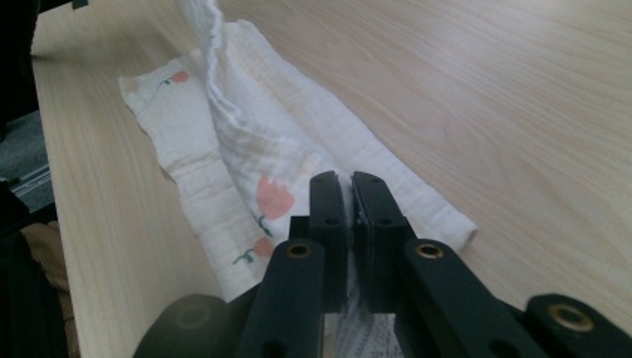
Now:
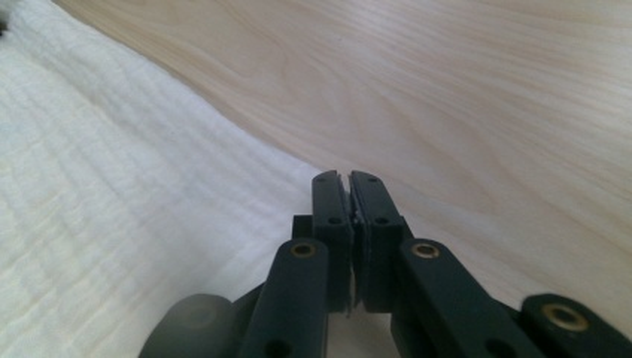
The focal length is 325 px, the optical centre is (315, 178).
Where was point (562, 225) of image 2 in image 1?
out of view
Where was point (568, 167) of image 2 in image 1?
out of view
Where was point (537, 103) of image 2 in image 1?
out of view
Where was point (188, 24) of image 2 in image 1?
[364, 79]
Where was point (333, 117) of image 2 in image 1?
[486, 172]
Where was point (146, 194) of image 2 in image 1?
hidden
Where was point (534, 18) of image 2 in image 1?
out of view
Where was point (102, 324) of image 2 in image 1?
hidden
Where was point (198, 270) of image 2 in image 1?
hidden
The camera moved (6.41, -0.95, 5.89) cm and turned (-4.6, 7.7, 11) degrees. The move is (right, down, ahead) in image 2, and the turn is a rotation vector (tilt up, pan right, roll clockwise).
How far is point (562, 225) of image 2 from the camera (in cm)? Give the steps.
Same point in image 1: out of view, so can't triangulate
Depth by eye ≈ 10.8 cm
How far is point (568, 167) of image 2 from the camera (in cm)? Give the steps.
Same point in image 1: out of view, so can't triangulate
Depth by eye ≈ 11.8 cm
